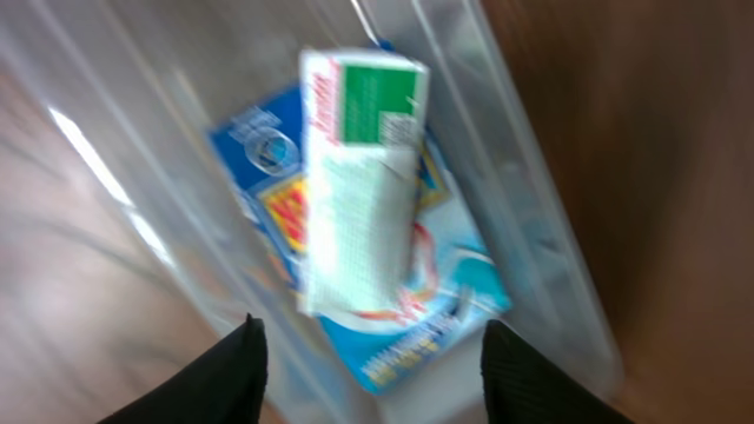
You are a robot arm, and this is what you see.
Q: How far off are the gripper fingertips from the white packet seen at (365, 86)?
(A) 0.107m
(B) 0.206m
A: A
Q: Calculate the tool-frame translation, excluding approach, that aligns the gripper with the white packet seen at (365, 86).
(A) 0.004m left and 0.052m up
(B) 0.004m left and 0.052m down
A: A
